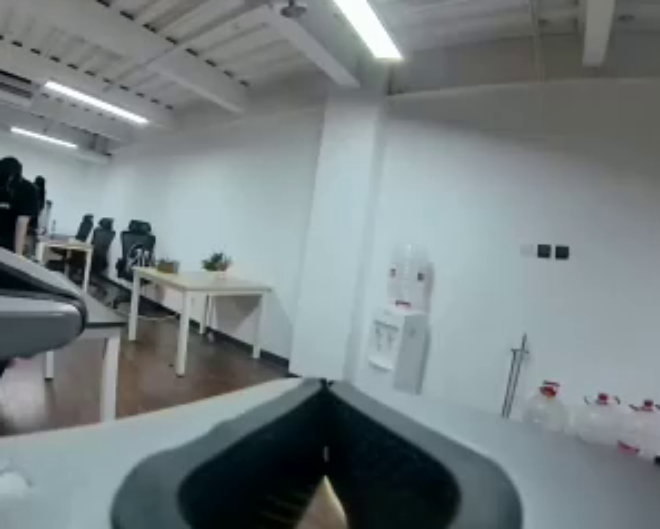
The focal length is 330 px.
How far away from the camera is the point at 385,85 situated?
235.5cm

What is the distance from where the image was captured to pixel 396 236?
2.439m

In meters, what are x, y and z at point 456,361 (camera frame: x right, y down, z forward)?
(0.861, 0.675, 2.205)

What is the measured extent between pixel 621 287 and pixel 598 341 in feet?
1.137

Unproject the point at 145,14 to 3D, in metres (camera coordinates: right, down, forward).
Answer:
(-1.515, -1.982, 2.045)

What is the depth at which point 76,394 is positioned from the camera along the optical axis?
5.572ft

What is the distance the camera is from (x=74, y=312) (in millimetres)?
153

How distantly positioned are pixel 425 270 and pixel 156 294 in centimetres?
350.7

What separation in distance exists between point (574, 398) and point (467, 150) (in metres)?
1.788

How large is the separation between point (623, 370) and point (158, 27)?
4.244m

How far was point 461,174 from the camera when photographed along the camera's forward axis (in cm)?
219.4

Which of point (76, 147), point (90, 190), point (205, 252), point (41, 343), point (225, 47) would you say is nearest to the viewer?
point (41, 343)

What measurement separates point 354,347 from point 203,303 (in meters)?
1.965

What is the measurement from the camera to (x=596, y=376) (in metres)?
1.707

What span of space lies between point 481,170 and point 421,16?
115.7 cm

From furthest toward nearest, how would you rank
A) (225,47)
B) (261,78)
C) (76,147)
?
(76,147), (261,78), (225,47)

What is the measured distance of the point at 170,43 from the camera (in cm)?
243.4

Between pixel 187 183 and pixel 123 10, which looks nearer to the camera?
pixel 123 10

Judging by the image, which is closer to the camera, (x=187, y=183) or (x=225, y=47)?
(x=225, y=47)

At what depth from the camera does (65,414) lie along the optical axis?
1.466 m

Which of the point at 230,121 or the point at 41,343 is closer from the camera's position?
the point at 41,343

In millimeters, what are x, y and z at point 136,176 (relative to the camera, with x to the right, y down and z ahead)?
(-3021, -1306, 4640)

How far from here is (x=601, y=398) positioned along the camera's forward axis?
62.66 inches
